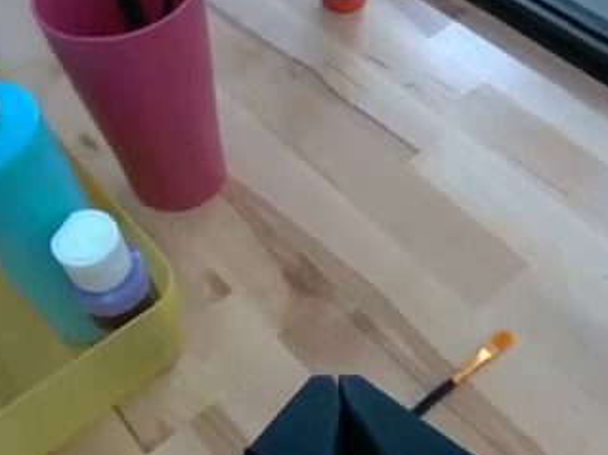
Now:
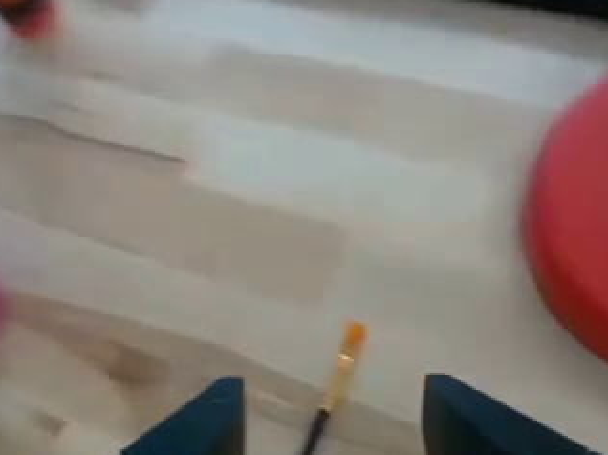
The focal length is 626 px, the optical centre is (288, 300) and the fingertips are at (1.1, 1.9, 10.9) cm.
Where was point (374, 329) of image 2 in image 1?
[518, 344]
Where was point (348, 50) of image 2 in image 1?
[584, 133]
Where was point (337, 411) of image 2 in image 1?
[460, 388]
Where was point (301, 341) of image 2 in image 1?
[454, 324]
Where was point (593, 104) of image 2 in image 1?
out of view
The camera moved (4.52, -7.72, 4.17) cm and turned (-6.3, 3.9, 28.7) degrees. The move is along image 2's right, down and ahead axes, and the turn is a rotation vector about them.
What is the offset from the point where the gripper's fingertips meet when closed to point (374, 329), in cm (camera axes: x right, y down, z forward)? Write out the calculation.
In image 1: (518, 344)
Lens distortion: small
Corrected for the turn = (518, 344) rotated by (6.3, -3.9, -28.7) degrees = (450, 174)
Disparity in y = 174 - 329 = -155 px
Pixels from centre = 174 - 300 = -126 px
Depth = (focal length * move down - pixels from centre * move ahead) / disparity = (626 * (-7.72) - (-126) * 4.17) / (-155) = (-4832.72 - (-525.42)) / (-155) = -4307.3 / (-155) = 27.8 cm
Right of the camera = (x - centre x) * depth / focal length = (374 - 288) * 27.8 / 626 = 3.8 cm
Down from the camera = (y - centre y) * depth / focal length = (329 - 300) * 27.8 / 626 = 1.3 cm
From the fingertips = (right, down, depth) - fingertips = (3.8, 1.3, 27.8) - (1.1, 1.9, 10.9) = (2.7, -0.6, 16.9) cm
Between the fingers? no
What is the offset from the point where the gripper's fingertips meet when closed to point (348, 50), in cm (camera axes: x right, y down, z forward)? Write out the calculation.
In image 1: (584, 133)
Lens distortion: small
Corrected for the turn = (584, 133) rotated by (6.3, -3.9, -28.7) degrees = (413, -52)
Disparity in y = -52 - 50 = -102 px
Pixels from centre = -52 - 300 = -352 px
Depth = (focal length * move down - pixels from centre * move ahead) / disparity = (626 * (-7.72) - (-352) * 4.17) / (-102) = (-4832.72 - (-1467.84)) / (-102) = -3364.88 / (-102) = 33.0 cm
Right of the camera = (x - centre x) * depth / focal length = (348 - 288) * 33.0 / 626 = 3.2 cm
Down from the camera = (y - centre y) * depth / focal length = (50 - 300) * 33.0 / 626 = -13.2 cm
From the fingertips = (right, down, depth) - fingertips = (3.2, -13.2, 33.0) - (1.1, 1.9, 10.9) = (2.1, -15.1, 22.1) cm
Between the fingers? no
